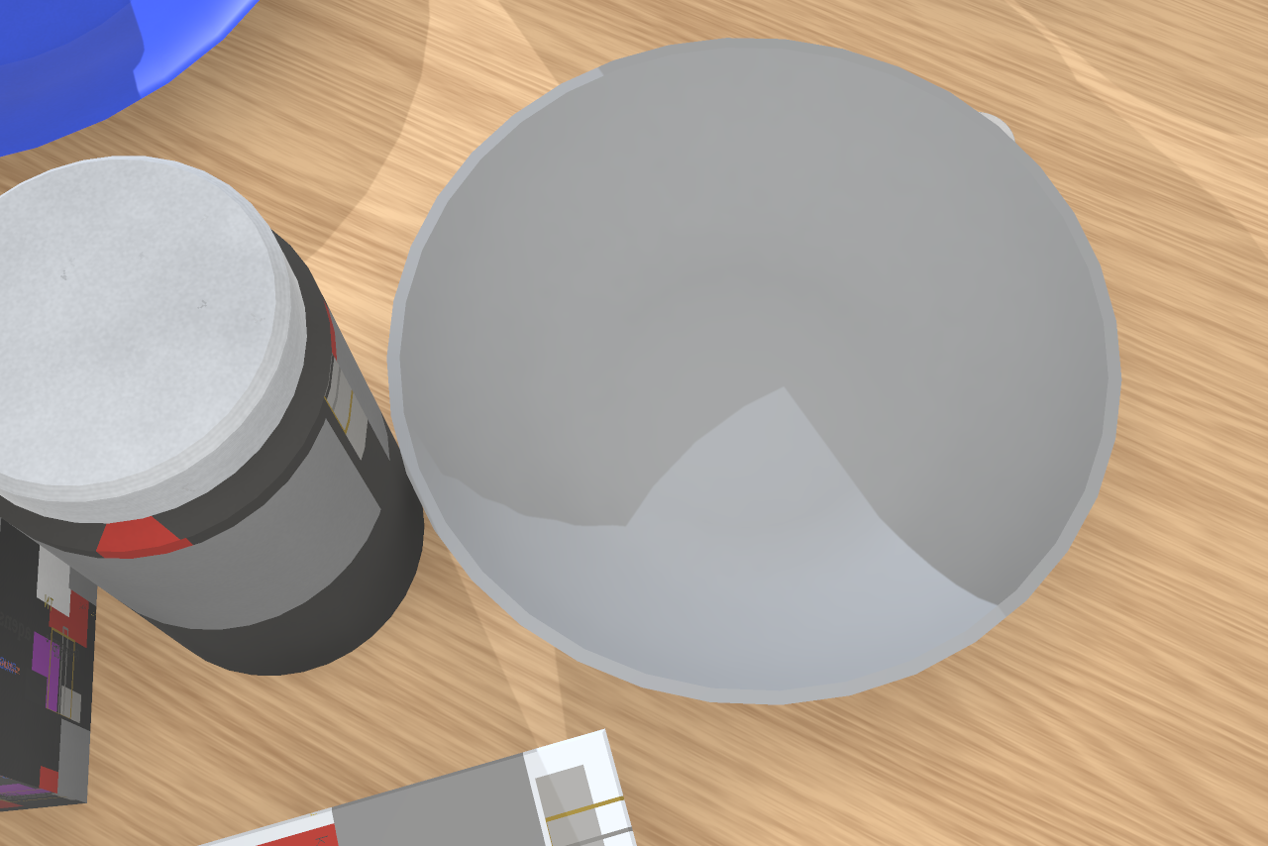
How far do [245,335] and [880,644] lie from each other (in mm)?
156

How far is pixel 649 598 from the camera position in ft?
1.084

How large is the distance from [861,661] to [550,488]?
87 millimetres

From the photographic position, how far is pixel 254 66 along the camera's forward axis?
15.90 inches

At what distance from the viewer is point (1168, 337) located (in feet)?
1.199

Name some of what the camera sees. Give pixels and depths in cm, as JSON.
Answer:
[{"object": "jar", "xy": [194, 418], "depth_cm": 22.6}]

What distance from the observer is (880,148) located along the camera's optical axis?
14.33 inches

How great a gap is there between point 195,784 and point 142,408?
13.6cm

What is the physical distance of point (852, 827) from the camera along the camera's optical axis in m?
0.322

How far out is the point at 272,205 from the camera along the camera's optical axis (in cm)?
38.7

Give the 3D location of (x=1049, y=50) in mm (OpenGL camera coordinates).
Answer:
(117, 105, -399)

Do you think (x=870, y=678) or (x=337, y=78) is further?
(x=337, y=78)

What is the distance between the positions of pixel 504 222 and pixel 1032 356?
0.134m

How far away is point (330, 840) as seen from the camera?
28.9cm

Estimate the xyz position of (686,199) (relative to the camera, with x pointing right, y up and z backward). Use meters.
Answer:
(0.014, 0.059, -0.374)

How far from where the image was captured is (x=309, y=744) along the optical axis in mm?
332

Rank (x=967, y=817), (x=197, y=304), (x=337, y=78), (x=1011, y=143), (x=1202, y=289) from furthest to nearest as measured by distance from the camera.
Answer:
(x=337, y=78) > (x=1202, y=289) > (x=1011, y=143) > (x=967, y=817) > (x=197, y=304)

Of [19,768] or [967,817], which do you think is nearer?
[19,768]
